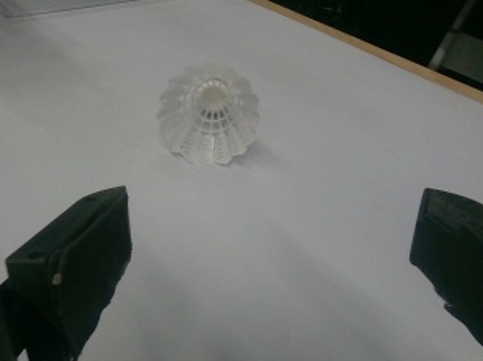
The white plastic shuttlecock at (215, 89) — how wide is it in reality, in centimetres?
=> Approx. 6.2 centimetres
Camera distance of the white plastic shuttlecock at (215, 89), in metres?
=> Approx. 0.204 metres
